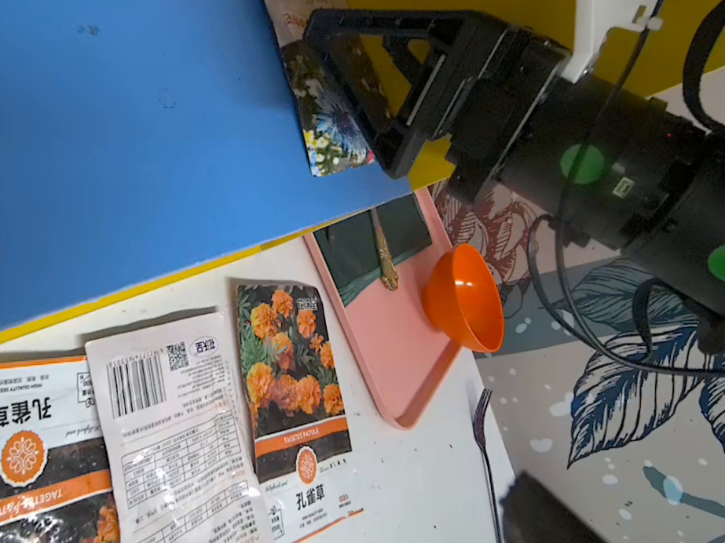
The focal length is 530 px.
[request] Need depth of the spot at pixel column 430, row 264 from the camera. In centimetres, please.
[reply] 68.2 cm
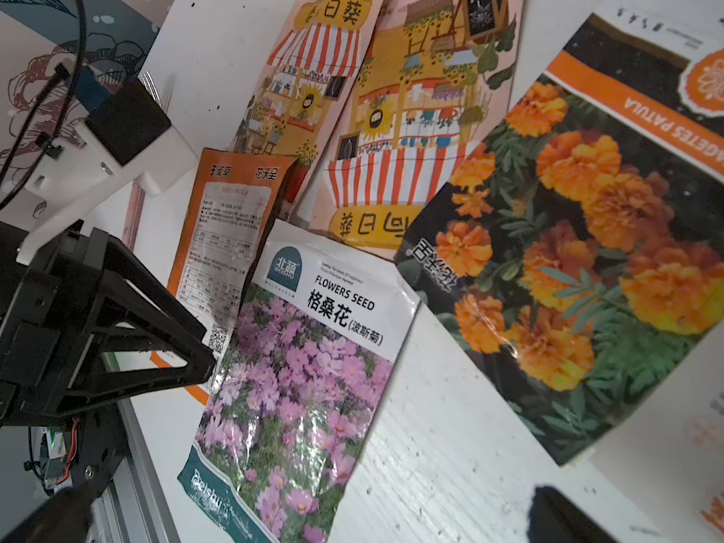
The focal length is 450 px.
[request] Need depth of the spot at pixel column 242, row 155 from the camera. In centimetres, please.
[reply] 33.6 cm
